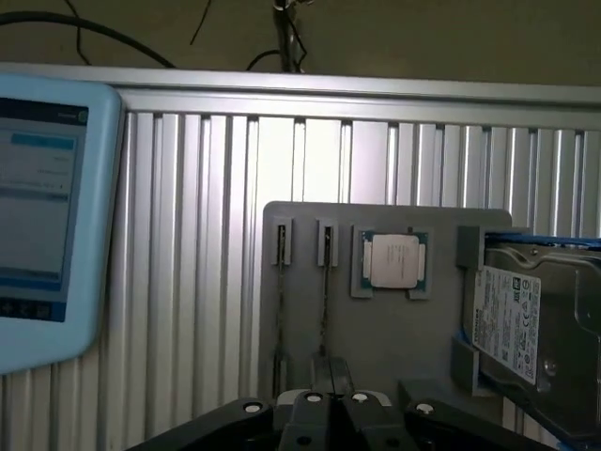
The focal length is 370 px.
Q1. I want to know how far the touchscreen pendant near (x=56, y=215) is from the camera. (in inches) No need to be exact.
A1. 11 in

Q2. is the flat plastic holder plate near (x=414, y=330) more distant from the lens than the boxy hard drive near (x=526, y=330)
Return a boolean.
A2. true

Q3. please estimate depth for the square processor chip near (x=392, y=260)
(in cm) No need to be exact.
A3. 29 cm

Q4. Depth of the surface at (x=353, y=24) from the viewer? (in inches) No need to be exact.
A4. 48 in

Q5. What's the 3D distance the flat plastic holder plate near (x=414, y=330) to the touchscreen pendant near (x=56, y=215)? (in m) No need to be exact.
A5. 0.30 m

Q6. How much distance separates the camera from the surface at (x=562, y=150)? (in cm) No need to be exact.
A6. 32 cm

